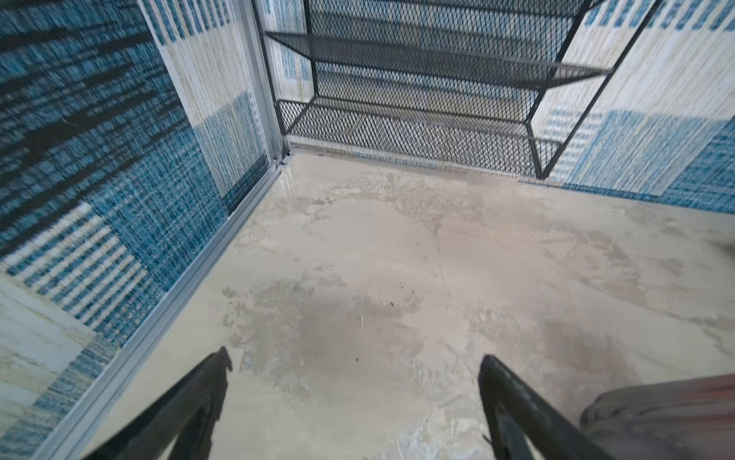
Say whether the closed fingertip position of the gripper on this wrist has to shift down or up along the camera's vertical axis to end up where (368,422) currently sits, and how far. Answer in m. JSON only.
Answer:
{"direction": "down", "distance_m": 0.097}

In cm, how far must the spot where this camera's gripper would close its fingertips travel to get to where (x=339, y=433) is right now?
14.6

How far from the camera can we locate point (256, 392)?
218mm

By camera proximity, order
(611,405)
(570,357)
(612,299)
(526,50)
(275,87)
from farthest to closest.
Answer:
1. (275,87)
2. (526,50)
3. (612,299)
4. (570,357)
5. (611,405)

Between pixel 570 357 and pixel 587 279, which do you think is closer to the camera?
pixel 570 357

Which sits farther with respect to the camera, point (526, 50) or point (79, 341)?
point (526, 50)

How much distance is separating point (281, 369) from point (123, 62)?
309 millimetres

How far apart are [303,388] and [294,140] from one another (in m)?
0.385

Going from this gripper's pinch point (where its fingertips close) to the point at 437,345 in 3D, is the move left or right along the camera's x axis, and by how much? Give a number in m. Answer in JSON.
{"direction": "right", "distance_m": 0.080}

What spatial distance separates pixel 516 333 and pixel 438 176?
0.801 feet

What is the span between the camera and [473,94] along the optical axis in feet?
1.157

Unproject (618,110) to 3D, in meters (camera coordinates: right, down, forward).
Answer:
(0.359, -0.140, 0.347)

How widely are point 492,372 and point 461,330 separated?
0.584ft

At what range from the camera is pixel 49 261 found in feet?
0.714

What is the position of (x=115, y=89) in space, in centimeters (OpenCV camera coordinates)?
(-22.5, -11.8, 24.3)

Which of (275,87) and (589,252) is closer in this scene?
(589,252)

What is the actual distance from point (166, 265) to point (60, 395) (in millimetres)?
139

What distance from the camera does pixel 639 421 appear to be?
7.81 inches

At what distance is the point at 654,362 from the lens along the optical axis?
23.0 cm

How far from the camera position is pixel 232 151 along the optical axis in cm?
41.2

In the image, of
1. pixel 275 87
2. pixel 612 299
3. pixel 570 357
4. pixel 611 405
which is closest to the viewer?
pixel 611 405

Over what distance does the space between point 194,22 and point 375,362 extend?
0.410m

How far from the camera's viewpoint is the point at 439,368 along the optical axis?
0.228 m

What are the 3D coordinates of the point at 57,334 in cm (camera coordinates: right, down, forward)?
(-26.7, 9.6, 23.2)

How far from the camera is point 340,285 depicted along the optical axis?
287 millimetres

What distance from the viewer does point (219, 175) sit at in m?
0.393

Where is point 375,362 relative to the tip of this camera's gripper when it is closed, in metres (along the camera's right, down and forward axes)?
(0.021, 0.067, 0.139)
